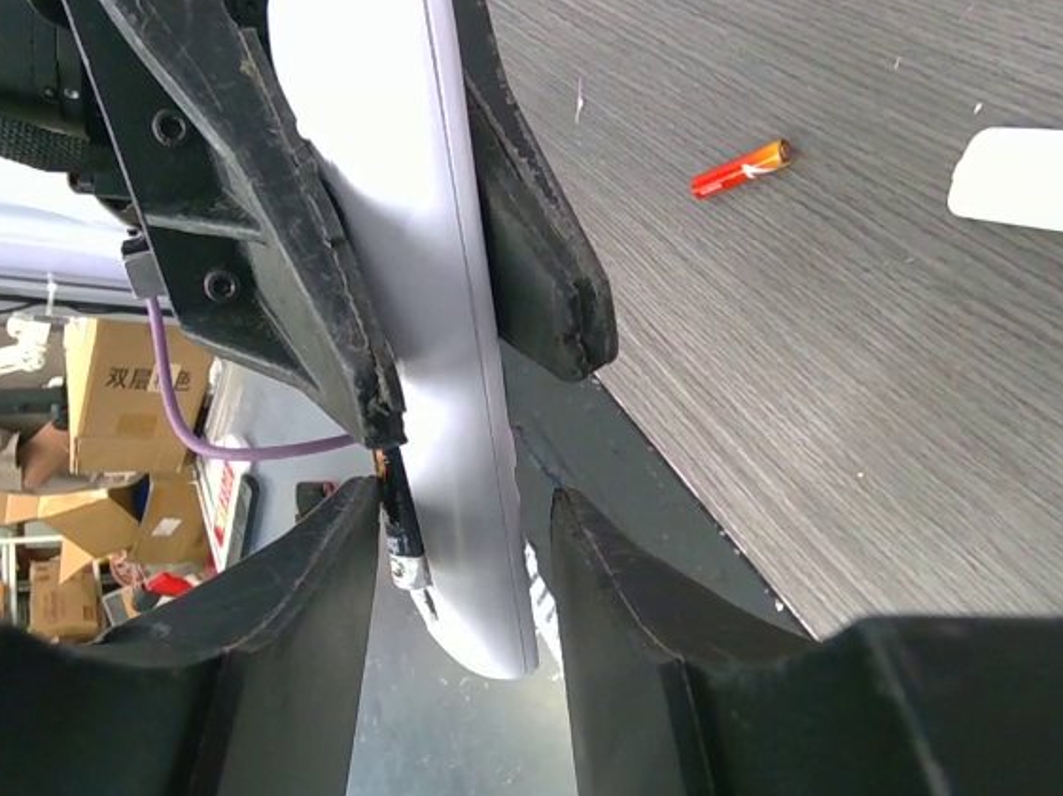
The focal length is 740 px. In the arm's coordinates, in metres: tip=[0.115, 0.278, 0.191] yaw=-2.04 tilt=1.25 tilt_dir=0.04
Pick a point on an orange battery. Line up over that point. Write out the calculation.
Orange battery: at (774, 155)
Going straight down, the gripper lands at: (904, 492)
Error right in the picture ≈ -0.034 m
Error up in the picture ≈ 0.126 m
Picture right, in the arm's axes = (cos(yaw), sin(yaw)) = (cos(-2.04), sin(-2.04)) = (-0.452, -0.892)
Picture up, in the arm's axes = (-sin(yaw), cos(yaw)) = (0.892, -0.452)
Move = error right · picture right + error up · picture up = -0.034 · (-0.452, -0.892) + 0.126 · (0.892, -0.452) = (0.128, -0.027) m
Target = tip + move = (0.115, 0.278) + (0.128, -0.027) = (0.243, 0.251) m
Distance to move = √(0.128² + (-0.027)²) = 0.131 m
Already lined up (within 0.02 m)? 0.131 ≥ 0.02, so no
